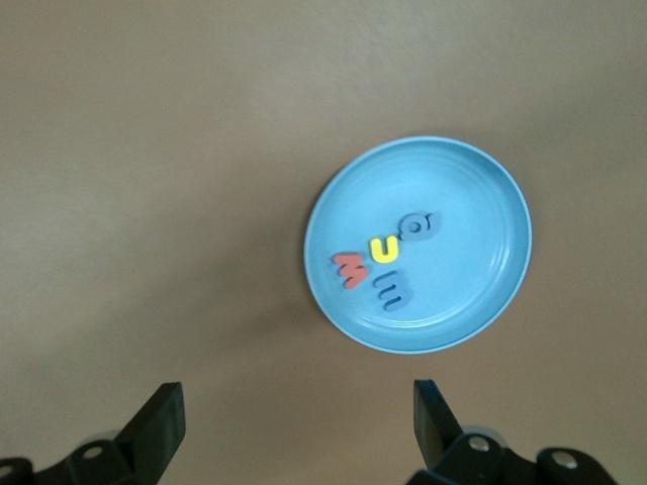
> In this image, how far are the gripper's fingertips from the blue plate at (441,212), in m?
Something like 0.235 metres.
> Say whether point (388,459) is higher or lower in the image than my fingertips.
Point (388,459) is lower in the image.
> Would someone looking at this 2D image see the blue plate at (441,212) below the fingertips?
No.
